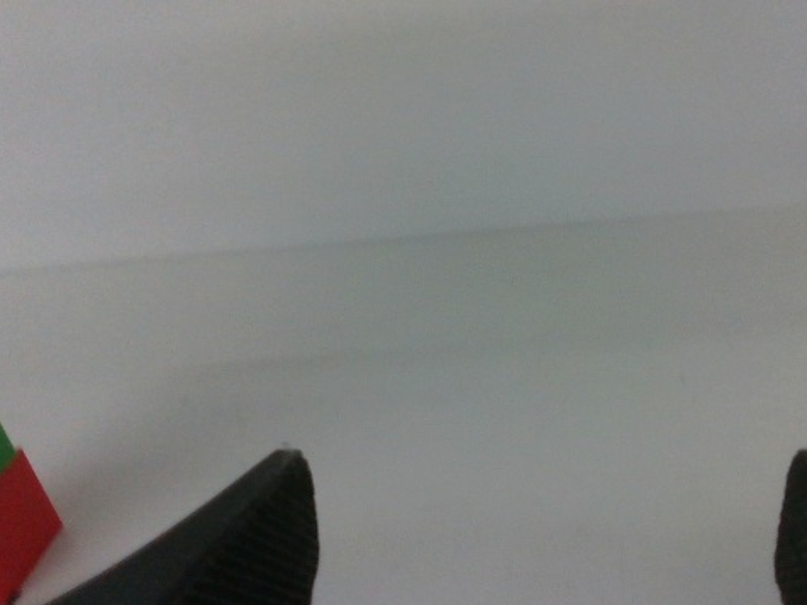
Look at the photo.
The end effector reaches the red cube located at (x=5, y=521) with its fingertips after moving 9.2 inches to the left, 5.5 inches down and 7.5 inches forward.
